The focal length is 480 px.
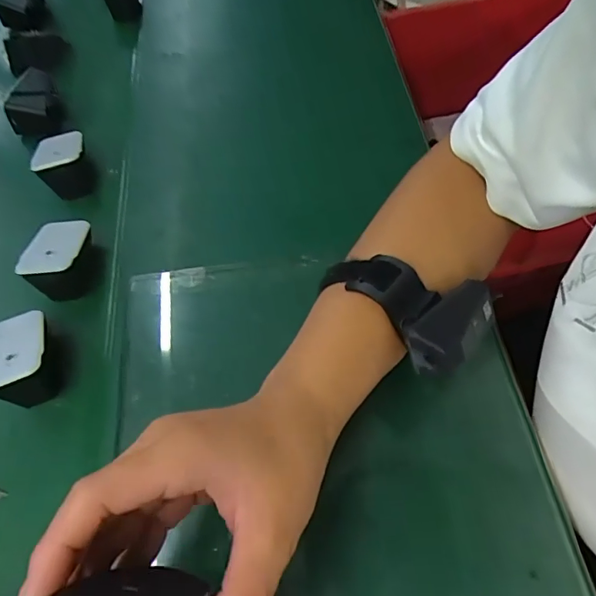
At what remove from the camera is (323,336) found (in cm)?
29.5

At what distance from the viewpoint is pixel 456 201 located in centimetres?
33.0

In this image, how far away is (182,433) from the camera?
0.688 feet

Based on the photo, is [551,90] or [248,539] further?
[551,90]

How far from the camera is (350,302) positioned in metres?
0.298

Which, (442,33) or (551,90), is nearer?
(551,90)

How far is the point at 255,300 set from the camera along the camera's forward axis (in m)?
0.381

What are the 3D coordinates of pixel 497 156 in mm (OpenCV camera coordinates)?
(130, -92, 309)

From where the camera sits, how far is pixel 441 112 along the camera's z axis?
3.258 feet

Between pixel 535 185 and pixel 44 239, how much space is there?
0.368m

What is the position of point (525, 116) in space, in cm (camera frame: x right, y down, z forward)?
(13.5, -10.8, 28.2)

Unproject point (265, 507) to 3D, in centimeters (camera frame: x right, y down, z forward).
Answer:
(-1.4, 9.1, 21.0)

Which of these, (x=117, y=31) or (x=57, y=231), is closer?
(x=57, y=231)

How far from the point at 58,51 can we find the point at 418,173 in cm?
49.3

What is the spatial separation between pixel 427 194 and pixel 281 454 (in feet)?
0.689

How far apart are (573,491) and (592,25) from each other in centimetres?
32.3

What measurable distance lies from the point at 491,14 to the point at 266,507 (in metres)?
0.947

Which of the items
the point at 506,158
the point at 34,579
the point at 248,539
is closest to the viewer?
the point at 34,579

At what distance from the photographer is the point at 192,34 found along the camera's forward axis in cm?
62.1

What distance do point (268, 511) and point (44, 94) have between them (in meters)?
0.488

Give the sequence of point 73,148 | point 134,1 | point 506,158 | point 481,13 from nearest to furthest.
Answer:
point 506,158 < point 73,148 < point 134,1 < point 481,13

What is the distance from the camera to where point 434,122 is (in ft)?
3.308

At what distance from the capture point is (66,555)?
17.8cm
